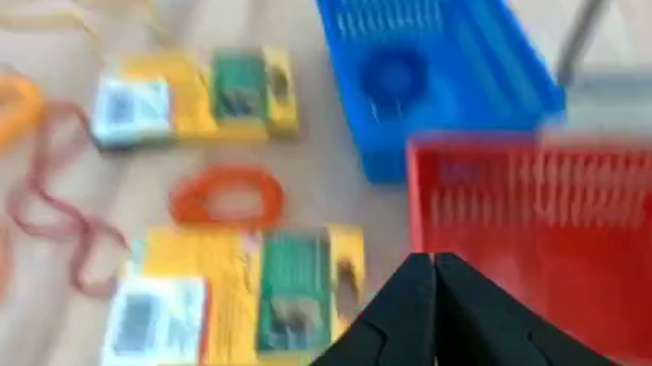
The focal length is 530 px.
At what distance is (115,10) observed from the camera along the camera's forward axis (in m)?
0.396

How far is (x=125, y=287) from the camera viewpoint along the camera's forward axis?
0.254 meters

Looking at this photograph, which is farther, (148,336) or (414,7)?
(414,7)

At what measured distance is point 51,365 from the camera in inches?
9.61

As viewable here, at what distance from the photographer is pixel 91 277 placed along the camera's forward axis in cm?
26.9

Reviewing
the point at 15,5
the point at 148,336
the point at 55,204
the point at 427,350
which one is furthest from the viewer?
the point at 15,5

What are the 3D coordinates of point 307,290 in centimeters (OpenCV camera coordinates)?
(-0.8, 5.1, 25.0)

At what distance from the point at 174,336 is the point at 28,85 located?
0.647 ft

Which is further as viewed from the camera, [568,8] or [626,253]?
[568,8]

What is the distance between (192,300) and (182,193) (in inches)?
2.39

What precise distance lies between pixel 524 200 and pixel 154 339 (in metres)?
0.191

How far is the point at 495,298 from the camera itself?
0.262 ft

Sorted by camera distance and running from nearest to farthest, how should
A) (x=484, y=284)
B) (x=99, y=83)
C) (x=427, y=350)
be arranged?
(x=427, y=350) → (x=484, y=284) → (x=99, y=83)

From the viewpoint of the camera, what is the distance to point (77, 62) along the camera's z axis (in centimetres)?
36.2

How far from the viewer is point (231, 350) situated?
235 mm

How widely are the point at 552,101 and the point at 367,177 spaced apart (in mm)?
108

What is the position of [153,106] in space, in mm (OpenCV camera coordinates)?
(-101, -46, 322)

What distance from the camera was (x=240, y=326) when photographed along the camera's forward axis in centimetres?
24.1

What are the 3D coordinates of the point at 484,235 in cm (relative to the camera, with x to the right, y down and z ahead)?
(8.5, 2.8, 27.6)

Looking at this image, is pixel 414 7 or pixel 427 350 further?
pixel 414 7

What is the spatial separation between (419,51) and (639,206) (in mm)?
179

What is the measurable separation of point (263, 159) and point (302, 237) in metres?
0.065

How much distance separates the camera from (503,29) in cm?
30.7
